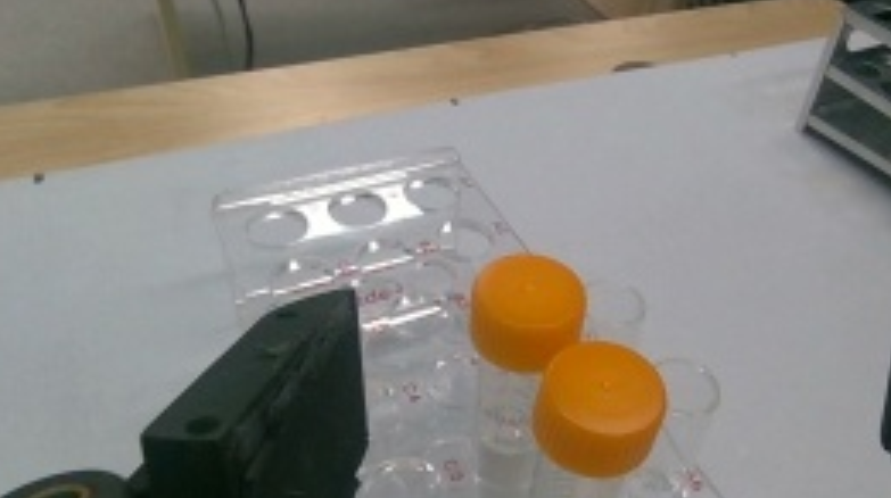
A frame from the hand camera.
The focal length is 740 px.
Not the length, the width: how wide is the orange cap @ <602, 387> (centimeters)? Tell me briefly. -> Around 1.9 cm across.
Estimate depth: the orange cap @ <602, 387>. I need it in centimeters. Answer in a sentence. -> That's 11.9 cm.
